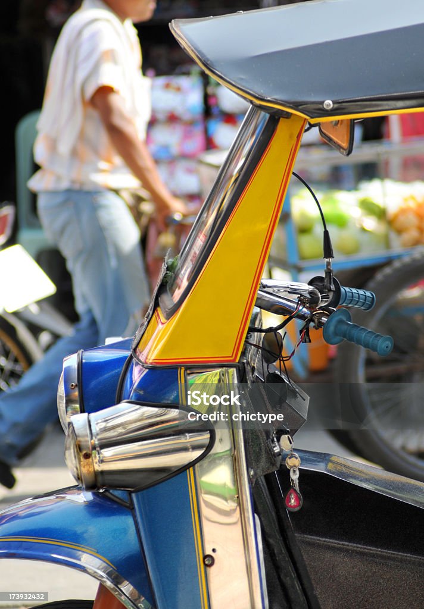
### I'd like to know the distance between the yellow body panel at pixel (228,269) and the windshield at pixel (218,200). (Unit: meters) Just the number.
0.15

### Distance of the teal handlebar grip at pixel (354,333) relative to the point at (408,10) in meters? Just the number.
0.60

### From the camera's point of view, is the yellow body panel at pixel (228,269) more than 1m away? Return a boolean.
True

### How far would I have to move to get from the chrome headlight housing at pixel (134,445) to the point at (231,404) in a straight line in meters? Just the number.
0.19

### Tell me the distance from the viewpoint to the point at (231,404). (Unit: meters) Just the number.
2.18

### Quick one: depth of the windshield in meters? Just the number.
2.21

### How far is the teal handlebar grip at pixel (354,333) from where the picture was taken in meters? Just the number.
2.20

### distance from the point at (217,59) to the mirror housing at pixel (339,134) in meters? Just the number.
0.31

